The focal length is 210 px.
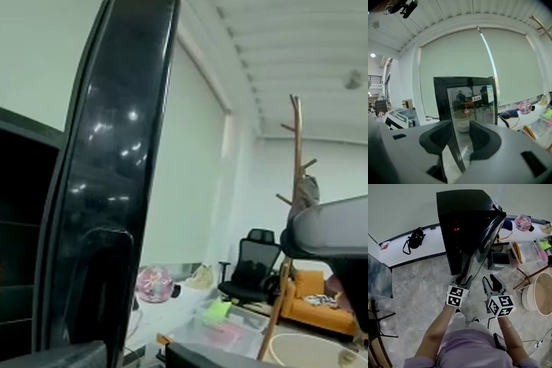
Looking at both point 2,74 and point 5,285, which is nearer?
point 5,285

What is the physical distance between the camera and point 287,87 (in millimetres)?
2650

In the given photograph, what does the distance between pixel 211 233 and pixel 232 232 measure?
12.11 inches

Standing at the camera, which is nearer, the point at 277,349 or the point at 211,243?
the point at 277,349

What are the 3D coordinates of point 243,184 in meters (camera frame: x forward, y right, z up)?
(2.901, 0.800, 0.013)

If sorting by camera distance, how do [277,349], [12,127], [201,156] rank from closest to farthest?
[12,127] → [277,349] → [201,156]

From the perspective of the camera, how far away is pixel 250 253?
8.175 feet

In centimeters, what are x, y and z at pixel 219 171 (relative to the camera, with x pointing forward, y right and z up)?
(266.6, 44.0, 15.6)

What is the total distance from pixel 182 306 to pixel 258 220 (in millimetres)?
2159

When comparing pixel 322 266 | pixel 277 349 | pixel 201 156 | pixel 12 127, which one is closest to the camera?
pixel 12 127

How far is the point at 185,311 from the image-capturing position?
1.54 m

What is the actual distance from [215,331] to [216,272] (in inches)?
33.46

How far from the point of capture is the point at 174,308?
139.1cm

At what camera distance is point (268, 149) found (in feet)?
11.73

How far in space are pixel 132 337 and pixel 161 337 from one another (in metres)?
0.18

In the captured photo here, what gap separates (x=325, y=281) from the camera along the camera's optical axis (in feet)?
8.40

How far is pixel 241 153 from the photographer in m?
2.78

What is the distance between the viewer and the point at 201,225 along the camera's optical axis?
227.1 cm

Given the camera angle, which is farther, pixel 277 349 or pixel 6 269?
pixel 277 349

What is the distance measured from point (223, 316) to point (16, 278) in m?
1.84

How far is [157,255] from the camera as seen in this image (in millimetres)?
1559

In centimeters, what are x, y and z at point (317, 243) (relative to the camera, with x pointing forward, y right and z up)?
(10.5, 7.4, -2.8)

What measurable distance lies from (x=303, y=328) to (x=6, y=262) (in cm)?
312.5
